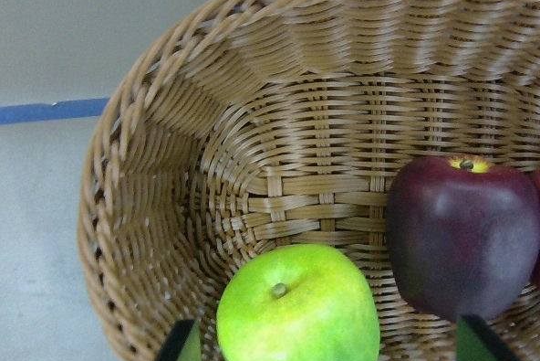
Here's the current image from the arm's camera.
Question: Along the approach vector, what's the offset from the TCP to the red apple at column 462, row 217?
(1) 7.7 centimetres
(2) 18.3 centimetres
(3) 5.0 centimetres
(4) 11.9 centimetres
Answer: 3

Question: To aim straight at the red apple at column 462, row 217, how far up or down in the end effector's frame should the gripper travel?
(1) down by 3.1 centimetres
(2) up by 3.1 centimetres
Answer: 2

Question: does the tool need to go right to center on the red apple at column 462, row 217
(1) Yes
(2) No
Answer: 1

